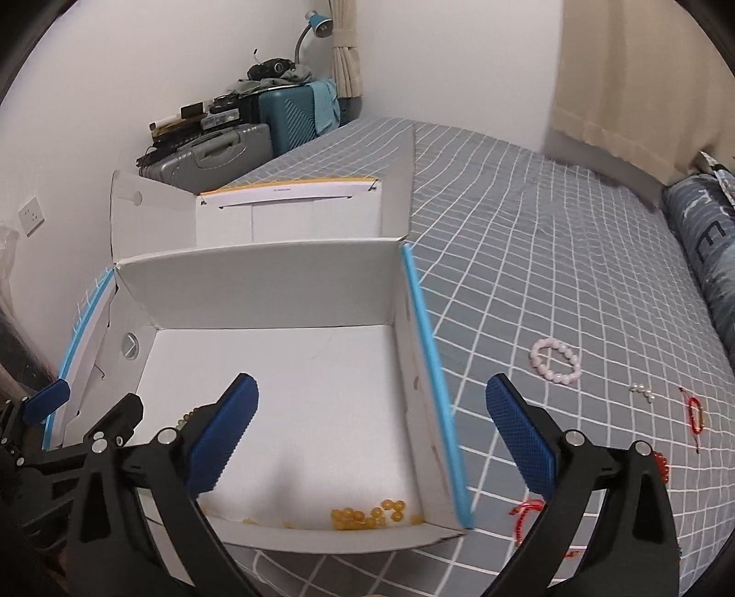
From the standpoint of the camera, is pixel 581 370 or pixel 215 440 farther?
pixel 581 370

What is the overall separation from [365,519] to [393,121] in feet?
4.221

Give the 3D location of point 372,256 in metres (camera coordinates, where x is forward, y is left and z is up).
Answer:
(0.259, 0.002, 0.039)

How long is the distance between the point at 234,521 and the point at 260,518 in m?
0.027

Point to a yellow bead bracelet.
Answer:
(360, 516)

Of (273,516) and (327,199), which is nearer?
(273,516)

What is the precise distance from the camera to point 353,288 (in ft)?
0.939

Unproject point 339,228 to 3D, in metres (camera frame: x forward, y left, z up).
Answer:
(0.463, 0.060, 0.119)

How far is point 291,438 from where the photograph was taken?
0.236 meters

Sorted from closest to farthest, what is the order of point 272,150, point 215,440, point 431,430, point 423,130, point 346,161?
point 215,440 → point 431,430 → point 346,161 → point 272,150 → point 423,130

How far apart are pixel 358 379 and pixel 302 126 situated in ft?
3.356

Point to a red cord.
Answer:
[526, 509]

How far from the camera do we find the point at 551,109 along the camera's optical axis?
2.457 ft

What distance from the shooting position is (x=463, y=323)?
1.129ft

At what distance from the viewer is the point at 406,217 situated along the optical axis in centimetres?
25.4

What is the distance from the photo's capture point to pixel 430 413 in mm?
166

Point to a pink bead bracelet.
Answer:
(556, 362)

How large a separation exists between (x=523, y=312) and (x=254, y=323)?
1.176 feet

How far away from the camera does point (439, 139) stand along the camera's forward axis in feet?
3.008

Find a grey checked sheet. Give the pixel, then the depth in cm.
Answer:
(551, 230), 56.6 cm

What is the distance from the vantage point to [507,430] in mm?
88
